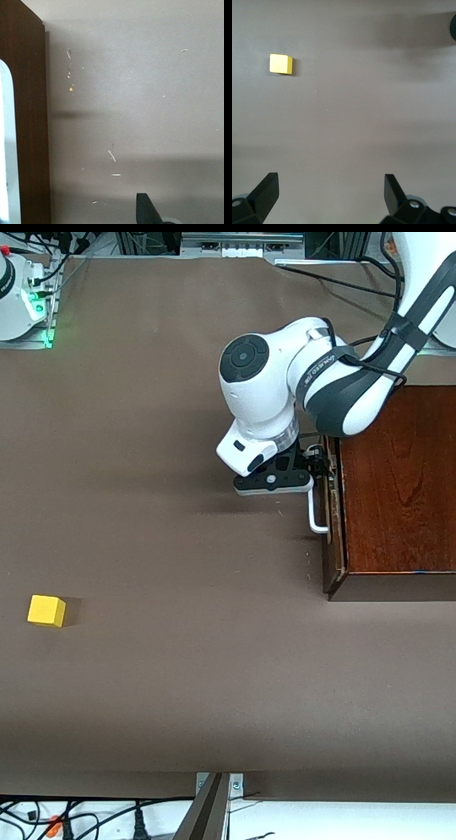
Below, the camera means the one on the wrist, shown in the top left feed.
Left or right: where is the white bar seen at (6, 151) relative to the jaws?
Pretty sure it's left.
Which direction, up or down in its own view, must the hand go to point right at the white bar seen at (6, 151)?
In the picture, up.
